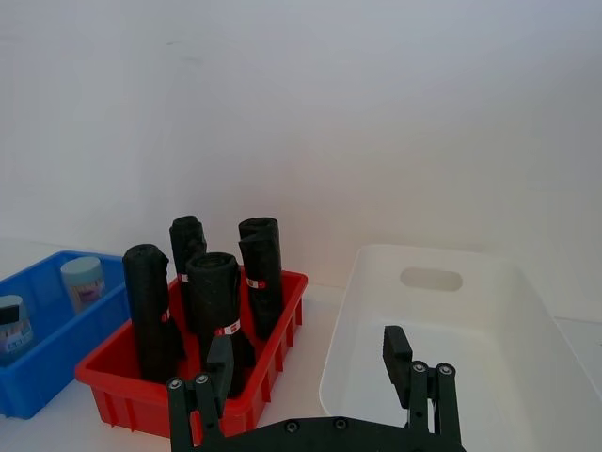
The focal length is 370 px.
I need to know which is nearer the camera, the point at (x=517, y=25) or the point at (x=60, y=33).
the point at (x=517, y=25)
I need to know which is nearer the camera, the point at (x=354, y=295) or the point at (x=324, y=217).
the point at (x=354, y=295)
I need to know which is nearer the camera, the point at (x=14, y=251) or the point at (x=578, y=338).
the point at (x=578, y=338)
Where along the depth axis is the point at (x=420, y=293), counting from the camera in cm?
50.0 cm
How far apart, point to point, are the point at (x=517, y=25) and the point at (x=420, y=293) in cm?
33.9 cm
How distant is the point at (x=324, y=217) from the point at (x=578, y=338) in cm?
38.1 cm
